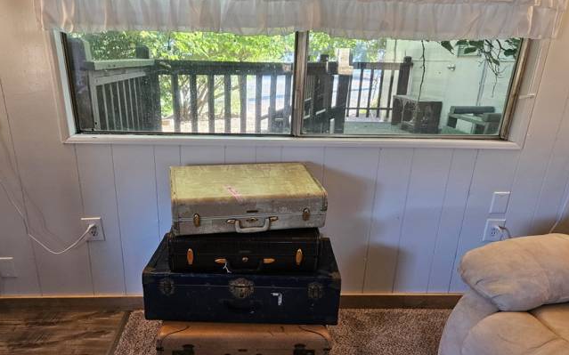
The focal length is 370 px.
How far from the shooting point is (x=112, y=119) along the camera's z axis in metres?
1.56

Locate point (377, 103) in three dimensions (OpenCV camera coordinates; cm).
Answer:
(40, -32, 167)

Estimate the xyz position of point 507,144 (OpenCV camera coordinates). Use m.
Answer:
(0.97, -0.14, 1.71)

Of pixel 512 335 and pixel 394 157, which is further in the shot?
pixel 394 157

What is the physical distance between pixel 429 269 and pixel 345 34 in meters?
1.20

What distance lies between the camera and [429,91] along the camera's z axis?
167cm

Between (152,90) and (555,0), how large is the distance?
1.56 metres

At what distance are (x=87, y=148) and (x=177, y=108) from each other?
41cm

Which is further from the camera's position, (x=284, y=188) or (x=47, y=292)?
(x=47, y=292)

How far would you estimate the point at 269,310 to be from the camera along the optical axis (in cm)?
138

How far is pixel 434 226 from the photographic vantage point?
5.96 ft

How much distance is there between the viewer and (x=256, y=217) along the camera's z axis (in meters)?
1.30

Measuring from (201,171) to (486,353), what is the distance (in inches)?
45.0

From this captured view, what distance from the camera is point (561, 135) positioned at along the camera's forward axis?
1730 mm

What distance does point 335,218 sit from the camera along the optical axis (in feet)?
5.70

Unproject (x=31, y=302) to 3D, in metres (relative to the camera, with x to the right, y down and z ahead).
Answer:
(-1.24, 0.61, 1.71)

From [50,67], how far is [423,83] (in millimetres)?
1524

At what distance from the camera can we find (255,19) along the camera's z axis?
4.51 feet

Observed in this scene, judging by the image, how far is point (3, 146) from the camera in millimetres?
1474

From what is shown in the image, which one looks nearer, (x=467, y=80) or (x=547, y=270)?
(x=547, y=270)

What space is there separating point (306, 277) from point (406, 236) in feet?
2.26
